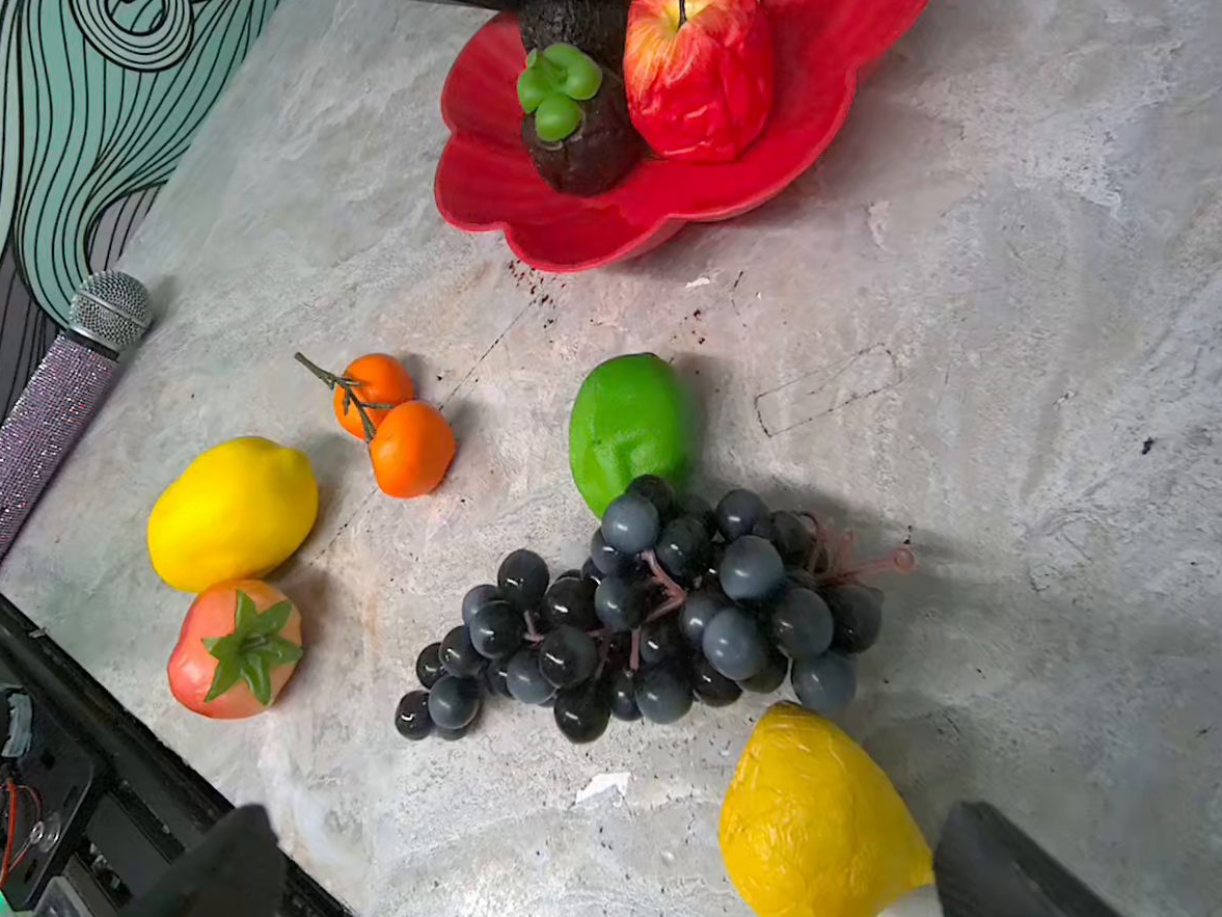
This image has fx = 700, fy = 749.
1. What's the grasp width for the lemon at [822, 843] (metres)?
0.05
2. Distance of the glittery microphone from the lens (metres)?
0.50
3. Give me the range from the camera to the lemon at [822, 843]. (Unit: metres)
0.17
